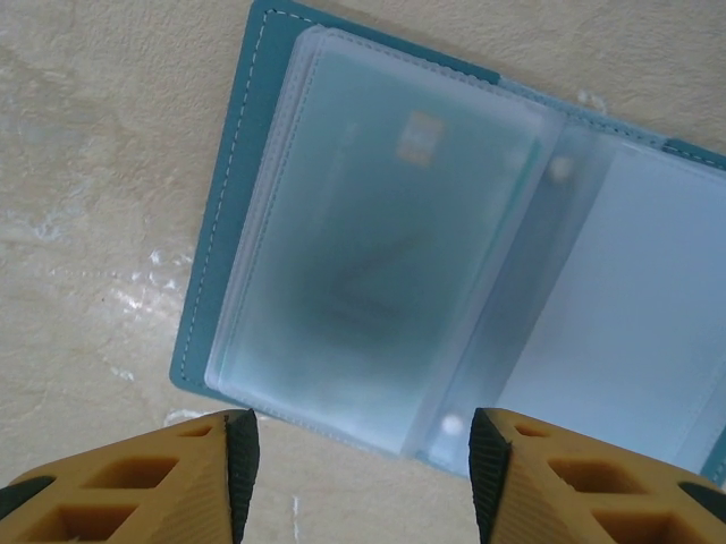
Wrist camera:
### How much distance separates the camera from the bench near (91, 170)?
4.6 inches.

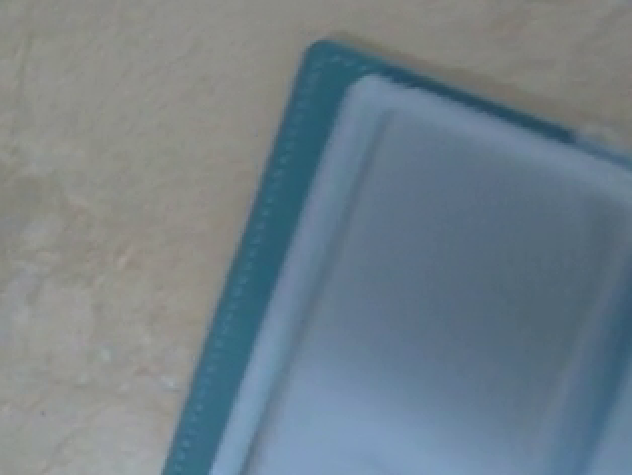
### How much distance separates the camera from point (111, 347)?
7.3 inches.

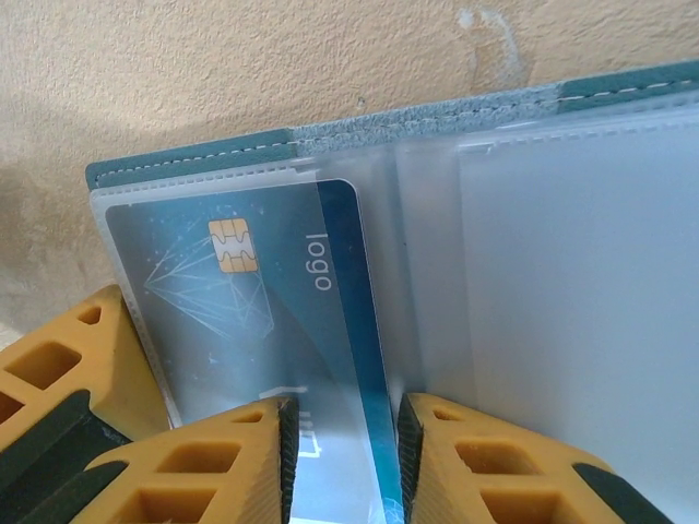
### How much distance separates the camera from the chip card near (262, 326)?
3.6 inches.

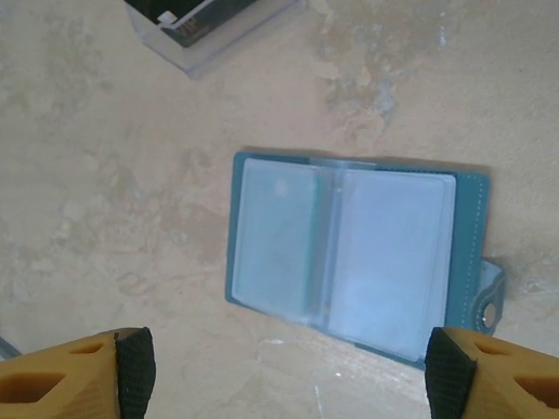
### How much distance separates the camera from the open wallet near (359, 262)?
9.4 inches.

